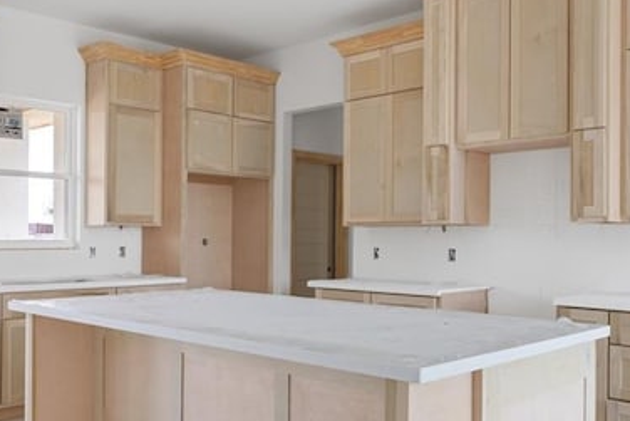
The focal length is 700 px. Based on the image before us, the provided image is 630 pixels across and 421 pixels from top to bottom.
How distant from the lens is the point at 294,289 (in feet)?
22.2

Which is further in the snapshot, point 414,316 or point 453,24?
point 453,24

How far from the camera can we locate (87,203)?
5.57 metres

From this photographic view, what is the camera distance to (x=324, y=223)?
7.45m

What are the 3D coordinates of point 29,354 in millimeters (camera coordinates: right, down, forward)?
(-1286, 650, 3111)

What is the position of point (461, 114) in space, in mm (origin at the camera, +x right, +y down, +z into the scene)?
(933, -605, 4484)

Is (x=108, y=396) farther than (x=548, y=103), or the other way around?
(x=548, y=103)

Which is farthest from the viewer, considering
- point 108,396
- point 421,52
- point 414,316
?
point 421,52

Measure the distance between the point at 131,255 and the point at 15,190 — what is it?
107 centimetres

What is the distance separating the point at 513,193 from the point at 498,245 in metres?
0.37

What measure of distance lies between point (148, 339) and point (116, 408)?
429 millimetres

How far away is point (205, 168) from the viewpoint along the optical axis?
582 cm

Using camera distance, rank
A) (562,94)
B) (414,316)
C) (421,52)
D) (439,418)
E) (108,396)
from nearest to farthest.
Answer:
(439,418), (414,316), (108,396), (562,94), (421,52)

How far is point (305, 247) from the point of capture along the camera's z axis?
23.6 feet

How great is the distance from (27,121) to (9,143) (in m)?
0.23

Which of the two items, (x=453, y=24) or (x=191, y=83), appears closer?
(x=453, y=24)

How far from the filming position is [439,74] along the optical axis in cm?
454

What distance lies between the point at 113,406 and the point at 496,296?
2.72m

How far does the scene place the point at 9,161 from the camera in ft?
17.3

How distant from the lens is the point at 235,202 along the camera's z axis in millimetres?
6700

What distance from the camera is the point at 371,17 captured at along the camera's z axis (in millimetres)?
5517

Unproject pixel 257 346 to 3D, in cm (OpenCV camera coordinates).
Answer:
(-17, 40, 204)

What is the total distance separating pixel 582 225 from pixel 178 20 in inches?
134
